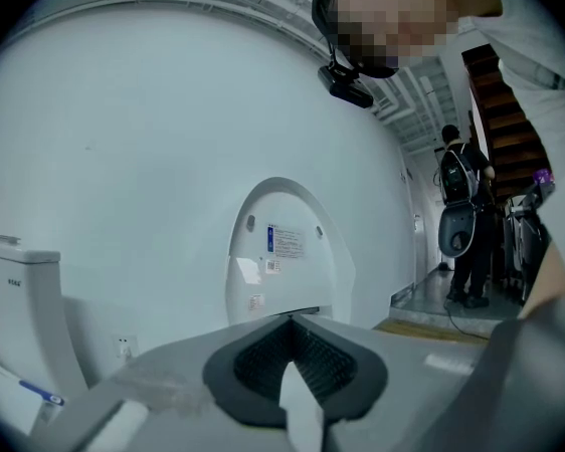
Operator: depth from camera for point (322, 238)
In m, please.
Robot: 0.556
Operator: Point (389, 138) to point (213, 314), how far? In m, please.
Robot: 2.621
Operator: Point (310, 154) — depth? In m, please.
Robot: 0.707
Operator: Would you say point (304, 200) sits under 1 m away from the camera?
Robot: yes
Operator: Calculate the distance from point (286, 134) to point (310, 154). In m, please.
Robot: 0.151
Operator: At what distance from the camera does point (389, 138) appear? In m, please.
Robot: 1.705
